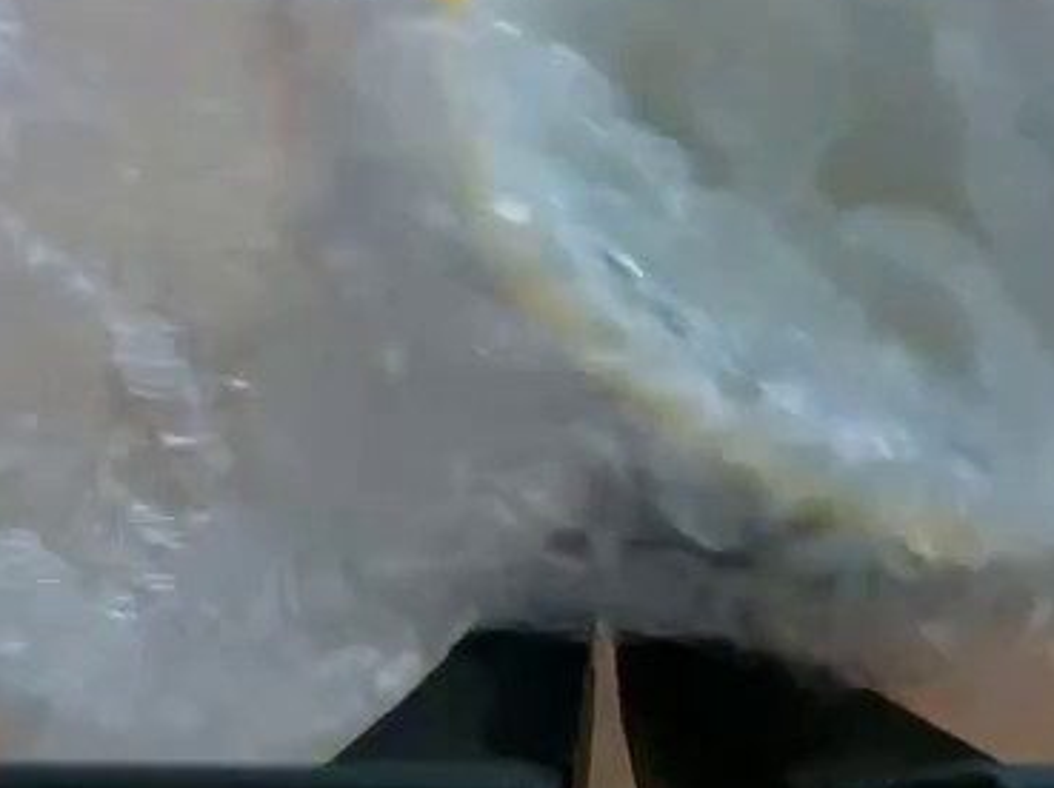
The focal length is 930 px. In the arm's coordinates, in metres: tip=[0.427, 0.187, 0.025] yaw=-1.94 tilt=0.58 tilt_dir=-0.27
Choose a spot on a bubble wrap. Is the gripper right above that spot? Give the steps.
Bubble wrap: at (586, 598)
Spot straight below the gripper: (625, 599)
Error right in the picture ≈ -0.006 m
Error up in the picture ≈ -0.002 m
Picture right, in the arm's axes = (cos(yaw), sin(yaw)) = (cos(-1.94), sin(-1.94)) = (-0.361, -0.933)
Picture up, in the arm's axes = (-sin(yaw), cos(yaw)) = (0.933, -0.361)
Move = error right × picture right + error up × picture up = -0.006 × (-0.361, -0.933) + (-0.002) × (0.933, -0.361) = (0.000, 0.006) m
New position = tip + move = (0.427, 0.187) + (0.000, 0.006) = (0.427, 0.193) m
Distance to move = √(0.000² + 0.006²) = 0.006 m
Lined up (within 0.02 m)? 0.006 < 0.02, so yes
